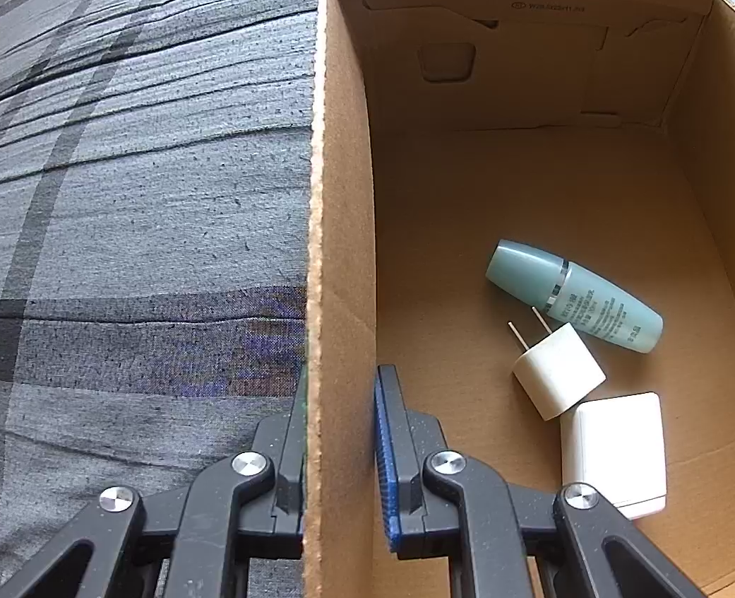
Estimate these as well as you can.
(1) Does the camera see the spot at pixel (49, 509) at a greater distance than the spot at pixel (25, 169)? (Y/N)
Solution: N
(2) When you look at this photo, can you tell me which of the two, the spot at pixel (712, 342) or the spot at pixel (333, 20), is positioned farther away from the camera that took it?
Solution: spot at pixel (712, 342)
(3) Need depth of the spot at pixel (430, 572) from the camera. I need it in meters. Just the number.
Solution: 0.153
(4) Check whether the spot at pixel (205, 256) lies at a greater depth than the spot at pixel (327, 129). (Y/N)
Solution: Y
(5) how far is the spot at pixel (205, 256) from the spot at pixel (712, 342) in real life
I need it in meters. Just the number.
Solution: 0.274
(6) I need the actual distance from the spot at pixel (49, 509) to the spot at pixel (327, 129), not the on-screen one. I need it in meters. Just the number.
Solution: 0.224
